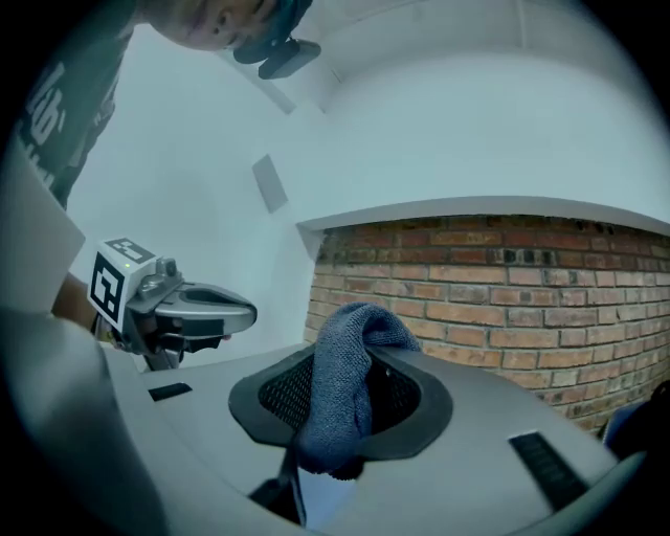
The point at (396,175) and the cloth seen at (340,387): which one is nearer to the camera? Answer: Closer: the cloth seen at (340,387)
The point at (379,273) and the point at (296,121): which one is nearer to the camera? Answer: Closer: the point at (379,273)
The point at (349,194) and the point at (465,352): which one is nearer to the camera? Answer: Closer: the point at (465,352)
The point at (286,219) and the point at (462,214): which one is nearer to the camera? Answer: Closer: the point at (462,214)
How far from the point at (286,219) is the cloth seen at (340,387), in centimeters? Answer: roughly 67.0 cm
